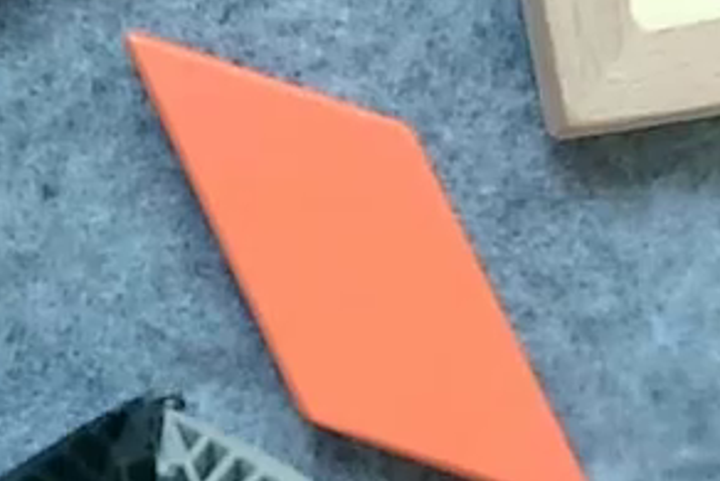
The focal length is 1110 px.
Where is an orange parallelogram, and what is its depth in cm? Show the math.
Pixel: (326, 203)
Endpoints: (259, 324), (459, 227)
Size in the image = √((459 − 259)² + (324 − 227)²) = 222 px
Physical size ≈ 2.4 cm
Distance = focal length × physical size ÷ size in the image = 1110 × 2.4 ÷ 222 = 12.0 cm
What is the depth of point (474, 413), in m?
0.12
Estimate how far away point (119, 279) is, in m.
0.13
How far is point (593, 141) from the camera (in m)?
0.13
